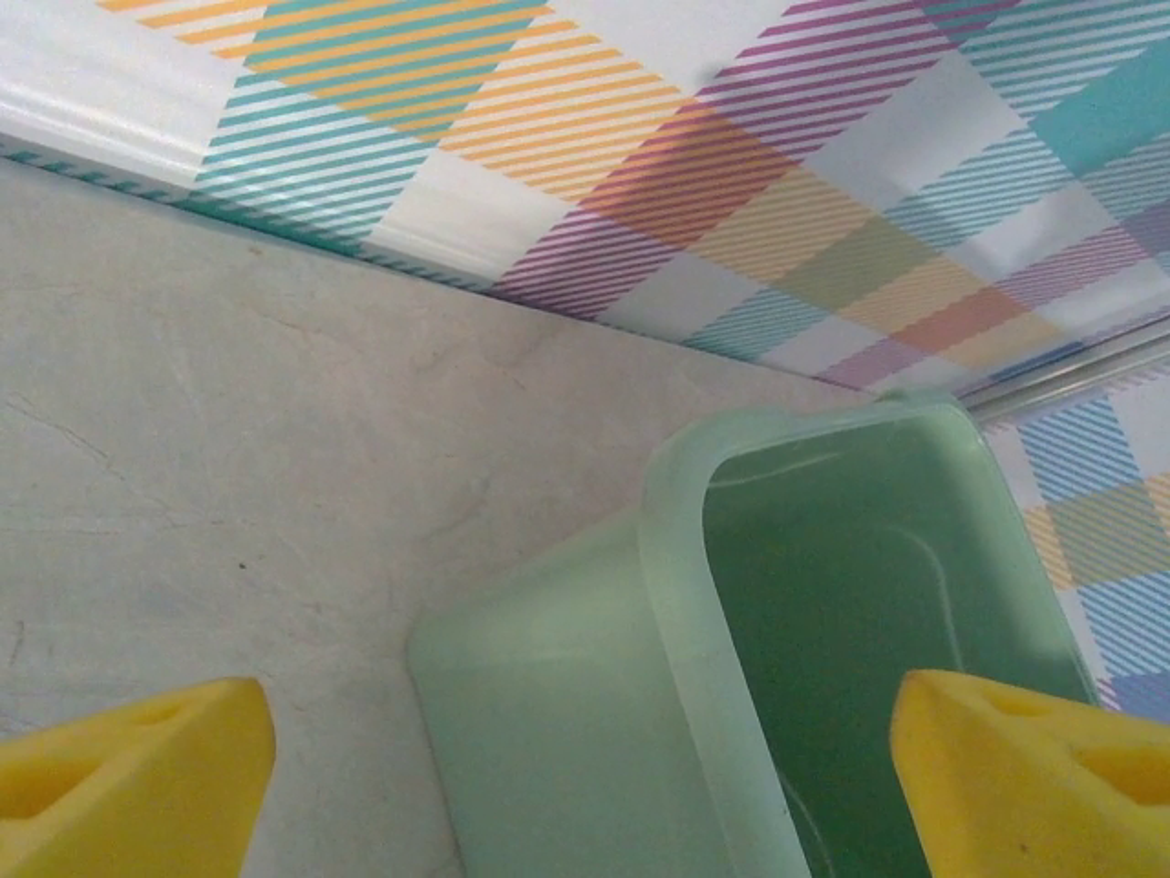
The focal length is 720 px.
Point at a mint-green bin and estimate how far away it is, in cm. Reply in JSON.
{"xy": [664, 699], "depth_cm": 19.4}
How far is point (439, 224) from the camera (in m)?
0.392
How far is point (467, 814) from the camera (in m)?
0.294
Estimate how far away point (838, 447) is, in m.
0.313
